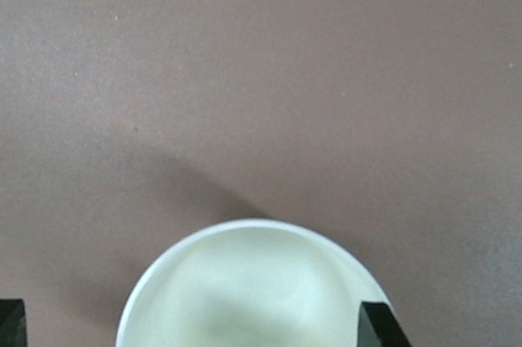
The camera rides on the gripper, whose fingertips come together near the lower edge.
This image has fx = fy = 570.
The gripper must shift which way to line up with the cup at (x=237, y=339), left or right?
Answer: Right, that's it.
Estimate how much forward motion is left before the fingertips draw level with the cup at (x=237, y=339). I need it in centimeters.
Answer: The cup at (x=237, y=339) is 5.8cm ahead.
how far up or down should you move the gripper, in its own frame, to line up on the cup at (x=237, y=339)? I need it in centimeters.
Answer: The gripper should go 3.1cm down.
